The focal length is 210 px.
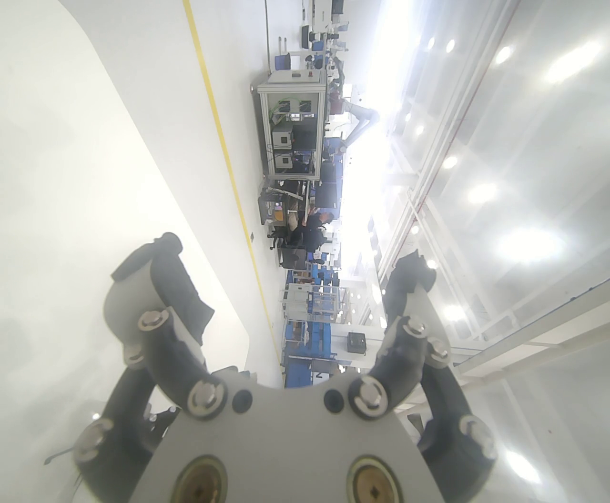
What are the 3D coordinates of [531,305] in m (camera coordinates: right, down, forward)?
(3.625, 0.840, 3.240)

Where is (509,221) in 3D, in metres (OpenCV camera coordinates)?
(3.564, -0.466, 3.510)

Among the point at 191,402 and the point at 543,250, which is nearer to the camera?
the point at 191,402

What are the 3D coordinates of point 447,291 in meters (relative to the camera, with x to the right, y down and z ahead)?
(3.487, 0.944, 4.802)

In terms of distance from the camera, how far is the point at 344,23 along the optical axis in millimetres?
5206

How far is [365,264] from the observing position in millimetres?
6829

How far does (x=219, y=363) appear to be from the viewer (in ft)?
2.05

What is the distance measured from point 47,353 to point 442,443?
0.36m

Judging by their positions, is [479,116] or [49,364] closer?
[49,364]

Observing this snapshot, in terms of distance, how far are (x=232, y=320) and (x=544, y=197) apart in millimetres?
4432

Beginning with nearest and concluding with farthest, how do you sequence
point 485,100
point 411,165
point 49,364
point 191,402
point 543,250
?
point 191,402, point 49,364, point 543,250, point 485,100, point 411,165

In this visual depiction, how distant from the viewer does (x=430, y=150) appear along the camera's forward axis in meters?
5.19

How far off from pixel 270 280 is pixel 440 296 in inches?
158.24

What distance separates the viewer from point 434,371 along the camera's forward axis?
0.08m

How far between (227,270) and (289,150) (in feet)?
6.25

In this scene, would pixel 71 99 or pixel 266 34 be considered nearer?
pixel 71 99

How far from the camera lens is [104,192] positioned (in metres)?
0.29

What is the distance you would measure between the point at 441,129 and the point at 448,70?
50.20 inches

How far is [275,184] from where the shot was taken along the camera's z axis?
3437 mm

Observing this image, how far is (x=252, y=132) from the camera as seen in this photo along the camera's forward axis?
8.845ft

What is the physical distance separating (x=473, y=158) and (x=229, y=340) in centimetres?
571.4

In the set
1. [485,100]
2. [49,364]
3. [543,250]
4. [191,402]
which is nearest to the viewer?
[191,402]

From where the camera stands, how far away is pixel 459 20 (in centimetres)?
448.8
